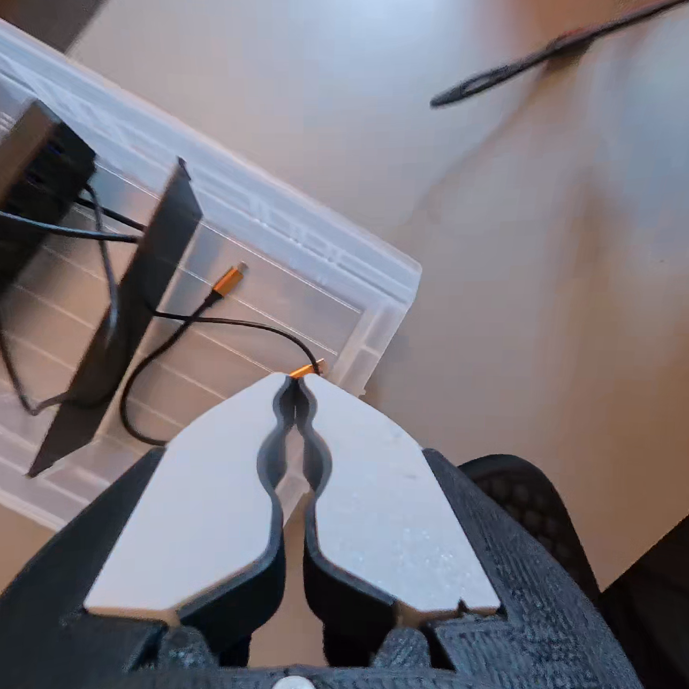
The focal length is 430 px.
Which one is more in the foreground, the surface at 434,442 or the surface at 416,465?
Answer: The surface at 416,465 is closest.
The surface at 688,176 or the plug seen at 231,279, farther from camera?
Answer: Probably the surface at 688,176.
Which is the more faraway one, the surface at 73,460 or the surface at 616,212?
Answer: The surface at 616,212 is more distant.
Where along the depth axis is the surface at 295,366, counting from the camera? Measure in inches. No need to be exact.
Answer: I'd estimate 13 inches.
